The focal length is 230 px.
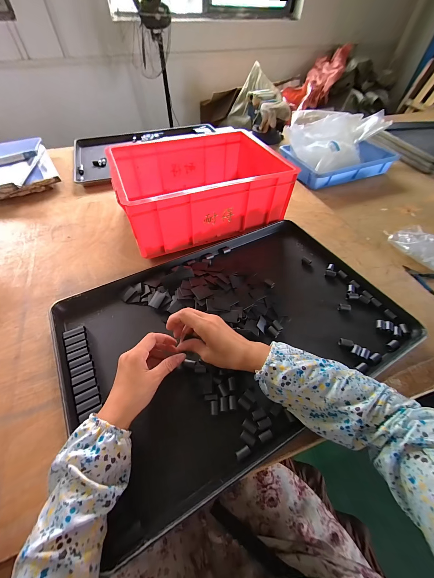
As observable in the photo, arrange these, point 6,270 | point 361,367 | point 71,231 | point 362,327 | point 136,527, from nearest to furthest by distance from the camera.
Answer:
point 136,527, point 361,367, point 362,327, point 6,270, point 71,231

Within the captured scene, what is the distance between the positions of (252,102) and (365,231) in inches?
32.38

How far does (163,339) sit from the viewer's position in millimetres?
360

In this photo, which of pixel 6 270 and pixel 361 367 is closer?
pixel 361 367

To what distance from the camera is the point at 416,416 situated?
10.66 inches

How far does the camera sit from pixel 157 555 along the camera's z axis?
0.364 m

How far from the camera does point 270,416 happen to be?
1.096 ft

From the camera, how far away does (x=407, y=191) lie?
3.037ft

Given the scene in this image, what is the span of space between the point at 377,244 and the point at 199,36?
8.235 ft

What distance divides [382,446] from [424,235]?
0.544 m

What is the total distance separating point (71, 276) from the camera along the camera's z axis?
51.2 cm

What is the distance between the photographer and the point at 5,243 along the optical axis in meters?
0.575

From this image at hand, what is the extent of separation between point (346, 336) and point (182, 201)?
16.32 inches

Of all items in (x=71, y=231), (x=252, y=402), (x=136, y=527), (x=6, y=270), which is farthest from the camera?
(x=71, y=231)

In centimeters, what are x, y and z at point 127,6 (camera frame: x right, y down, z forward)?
(-70.0, -220.0, 179.8)

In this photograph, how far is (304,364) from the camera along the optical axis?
12.27 inches

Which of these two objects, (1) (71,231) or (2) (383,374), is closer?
(2) (383,374)

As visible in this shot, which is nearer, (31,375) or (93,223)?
(31,375)

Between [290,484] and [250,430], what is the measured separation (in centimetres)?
22.7

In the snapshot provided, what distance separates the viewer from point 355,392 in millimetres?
296

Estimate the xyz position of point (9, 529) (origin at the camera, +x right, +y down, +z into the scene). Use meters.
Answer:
(-0.248, 0.286, 0.261)

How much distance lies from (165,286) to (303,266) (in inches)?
12.91

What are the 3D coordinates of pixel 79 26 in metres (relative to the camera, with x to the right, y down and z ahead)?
(-1.106, -2.096, 1.837)
